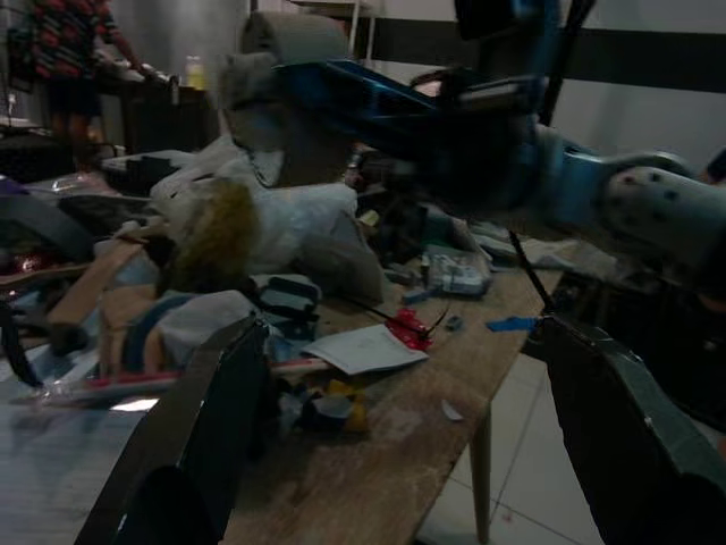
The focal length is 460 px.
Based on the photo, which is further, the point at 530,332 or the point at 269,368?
the point at 530,332

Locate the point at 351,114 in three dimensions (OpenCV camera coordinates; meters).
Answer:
(-0.009, -0.066, 0.197)

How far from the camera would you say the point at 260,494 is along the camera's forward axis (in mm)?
231

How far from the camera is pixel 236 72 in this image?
19.2 cm

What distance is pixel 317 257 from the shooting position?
0.444 m

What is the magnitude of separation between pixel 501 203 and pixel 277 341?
0.167 m

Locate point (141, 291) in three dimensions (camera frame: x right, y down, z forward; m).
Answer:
(-0.167, 0.016, 0.331)

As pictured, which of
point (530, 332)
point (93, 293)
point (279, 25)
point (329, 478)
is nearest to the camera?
point (279, 25)

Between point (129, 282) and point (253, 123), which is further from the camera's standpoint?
point (129, 282)

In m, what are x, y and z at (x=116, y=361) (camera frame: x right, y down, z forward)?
(-0.147, 0.053, 0.263)

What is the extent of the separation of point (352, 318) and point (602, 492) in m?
0.337

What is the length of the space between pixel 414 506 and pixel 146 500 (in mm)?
205

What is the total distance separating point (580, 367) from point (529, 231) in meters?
0.187

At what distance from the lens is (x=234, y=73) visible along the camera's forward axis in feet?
0.636

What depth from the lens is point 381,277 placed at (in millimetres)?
450

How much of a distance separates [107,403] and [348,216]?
284 millimetres

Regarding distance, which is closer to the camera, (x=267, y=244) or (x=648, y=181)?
(x=648, y=181)

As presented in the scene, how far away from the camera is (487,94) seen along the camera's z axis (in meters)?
0.207

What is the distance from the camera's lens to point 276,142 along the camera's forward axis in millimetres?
203

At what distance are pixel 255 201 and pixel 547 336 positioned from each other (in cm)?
30.5

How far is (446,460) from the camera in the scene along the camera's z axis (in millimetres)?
270

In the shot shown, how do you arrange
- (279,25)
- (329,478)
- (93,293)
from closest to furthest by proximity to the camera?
(279,25)
(329,478)
(93,293)

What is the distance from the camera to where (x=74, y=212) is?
1.451 feet
